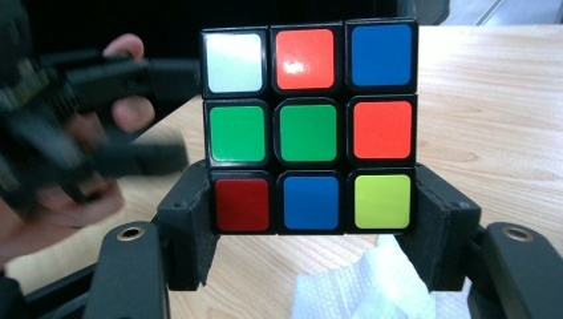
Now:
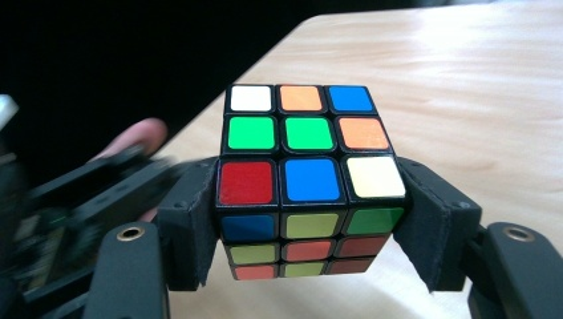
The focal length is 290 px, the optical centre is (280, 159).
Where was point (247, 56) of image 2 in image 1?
hidden
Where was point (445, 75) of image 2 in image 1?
hidden
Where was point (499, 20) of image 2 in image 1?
[448, 39]
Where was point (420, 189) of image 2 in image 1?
on the gripper
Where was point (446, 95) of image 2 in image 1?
hidden
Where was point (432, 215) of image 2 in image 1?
on the gripper
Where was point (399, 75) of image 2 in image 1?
hidden
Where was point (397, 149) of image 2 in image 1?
hidden
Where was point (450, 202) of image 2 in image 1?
on the gripper
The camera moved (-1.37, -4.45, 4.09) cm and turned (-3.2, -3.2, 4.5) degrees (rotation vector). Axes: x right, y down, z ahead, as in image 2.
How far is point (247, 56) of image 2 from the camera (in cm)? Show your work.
Same point in image 1: hidden, so can't triangulate
Depth by eye ≈ 105.6 cm
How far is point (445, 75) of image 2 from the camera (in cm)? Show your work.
Same point in image 1: hidden, so can't triangulate
Depth by eye ≈ 29.7 cm
